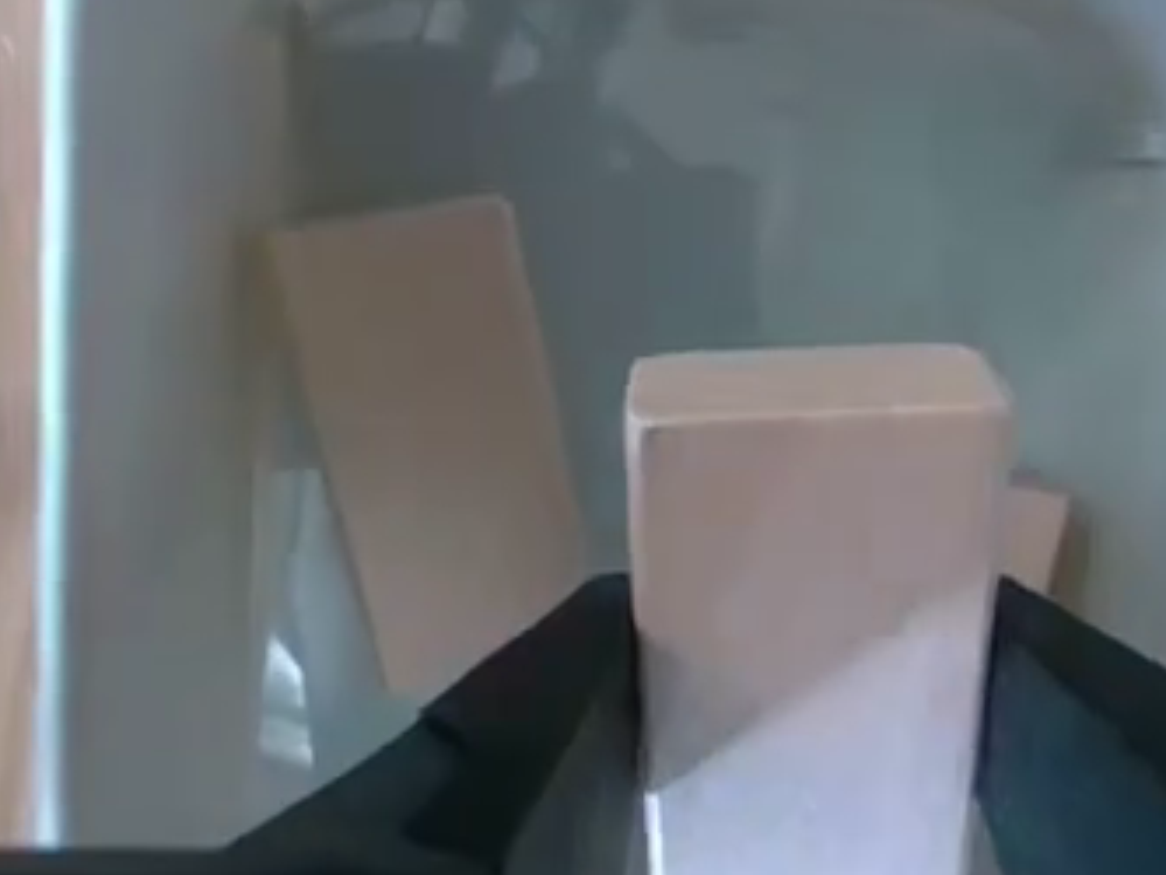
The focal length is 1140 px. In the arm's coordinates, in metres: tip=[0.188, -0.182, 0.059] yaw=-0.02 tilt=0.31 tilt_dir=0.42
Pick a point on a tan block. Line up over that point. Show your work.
Tan block: at (817, 586)
Where the gripper would land: (816, 635)
Error right in the image ≈ -0.006 m
Error up in the image ≈ 0.011 m
Image right, in the arm's axes = (cos(yaw), sin(yaw)) = (cos(-0.02), sin(-0.02)) = (1.000, -0.020)
Image up, in the arm's axes = (-sin(yaw), cos(yaw)) = (0.020, 1.000)
Move = error right · image right + error up · image up = -0.006 · (1.000, -0.020) + 0.011 · (0.020, 1.000) = (-0.006, 0.011) m
Target = tip + move = (0.188, -0.182) + (-0.006, 0.011) = (0.182, -0.171) m
Distance to move = √((-0.006)² + 0.011²) = 0.013 m
Lined up before the move (within 0.02 m)? 0.013 < 0.02, so yes
